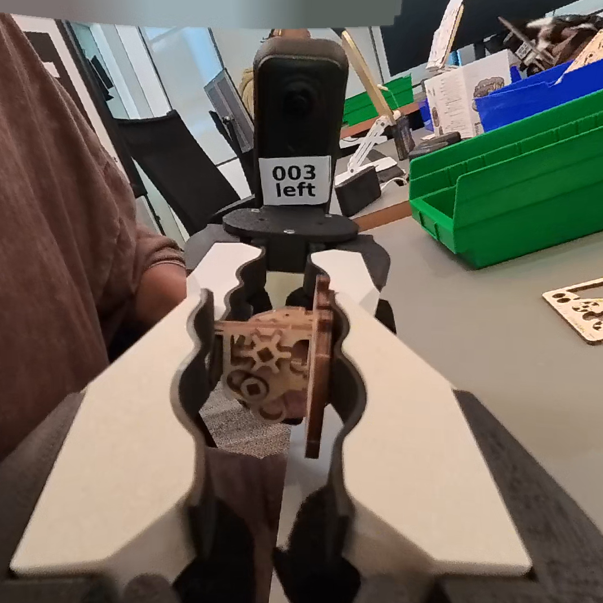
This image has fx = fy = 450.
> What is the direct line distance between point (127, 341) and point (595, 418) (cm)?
Roughly 35.0cm.
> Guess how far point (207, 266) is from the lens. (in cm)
Roughly 19.4cm.
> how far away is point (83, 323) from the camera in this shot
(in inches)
The depth is 11.7in.
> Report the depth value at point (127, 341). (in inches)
Maybe 15.6in.
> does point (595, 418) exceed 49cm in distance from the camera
nope
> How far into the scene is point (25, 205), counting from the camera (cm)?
Roughly 27.1cm.
